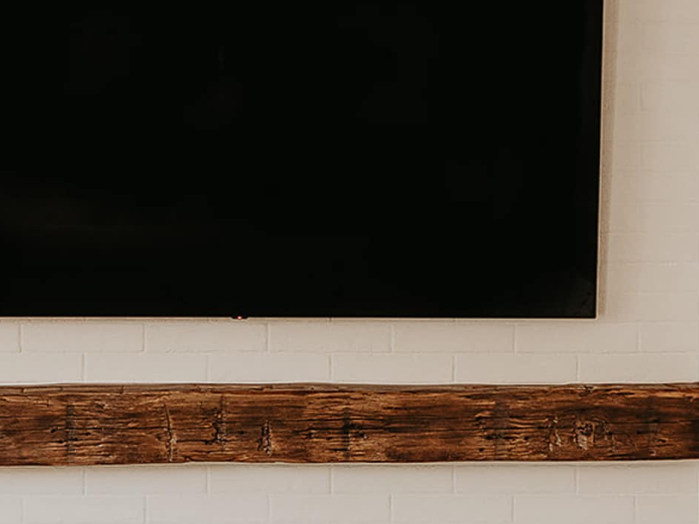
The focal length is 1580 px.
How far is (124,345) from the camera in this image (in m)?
3.30

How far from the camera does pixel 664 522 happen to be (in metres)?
3.44

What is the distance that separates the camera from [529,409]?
332cm

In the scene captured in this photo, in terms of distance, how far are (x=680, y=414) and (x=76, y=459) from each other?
1.26 meters

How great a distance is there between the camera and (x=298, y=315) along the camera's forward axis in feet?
10.8

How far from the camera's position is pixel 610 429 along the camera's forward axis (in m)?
3.34

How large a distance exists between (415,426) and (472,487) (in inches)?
8.2

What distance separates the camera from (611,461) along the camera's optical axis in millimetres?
3356

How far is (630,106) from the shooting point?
3445 millimetres

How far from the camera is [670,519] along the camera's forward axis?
135 inches

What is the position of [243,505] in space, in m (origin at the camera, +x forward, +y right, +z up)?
(3.32, -0.22, -0.52)

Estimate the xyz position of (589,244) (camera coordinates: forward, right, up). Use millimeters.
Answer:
(3366, 497, 33)

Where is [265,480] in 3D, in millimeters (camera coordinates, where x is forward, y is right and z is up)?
(3323, -178, -463)

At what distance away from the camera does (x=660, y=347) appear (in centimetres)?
344
